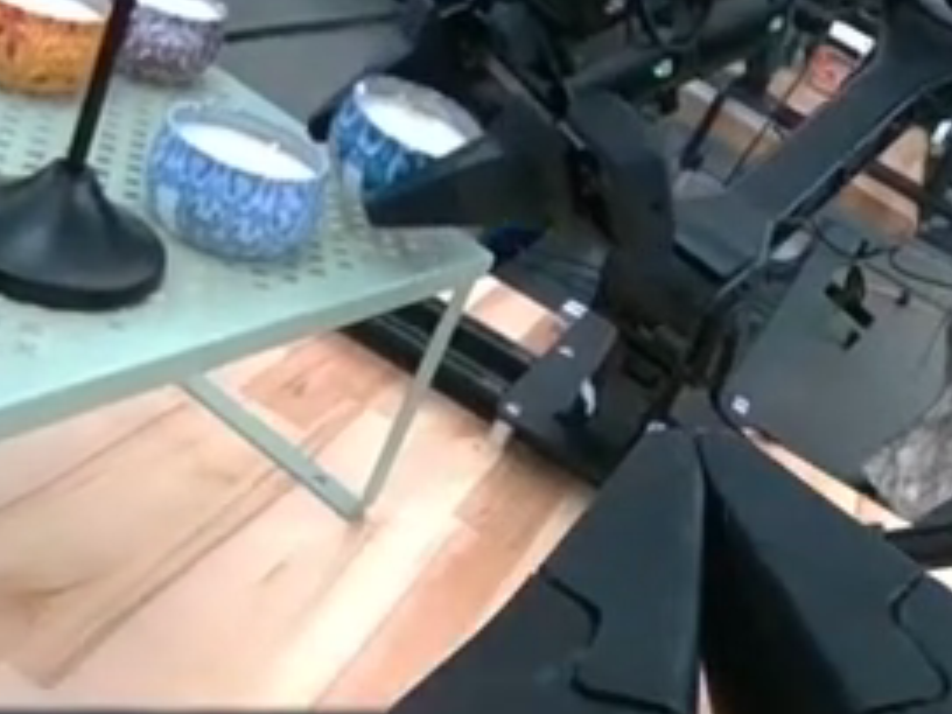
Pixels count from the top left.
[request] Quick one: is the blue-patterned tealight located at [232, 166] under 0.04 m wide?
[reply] no
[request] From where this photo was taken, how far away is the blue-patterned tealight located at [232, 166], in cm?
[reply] approximately 43.4 cm
